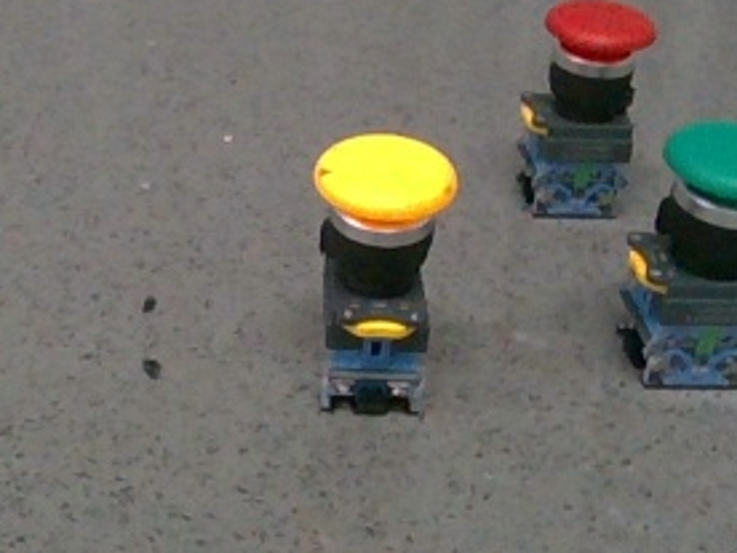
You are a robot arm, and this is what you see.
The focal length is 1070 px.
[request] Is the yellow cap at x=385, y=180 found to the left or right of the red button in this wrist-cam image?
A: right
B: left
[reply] B
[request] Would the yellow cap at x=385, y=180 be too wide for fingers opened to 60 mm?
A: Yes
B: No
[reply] B
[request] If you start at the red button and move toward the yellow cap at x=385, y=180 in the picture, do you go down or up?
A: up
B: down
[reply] B
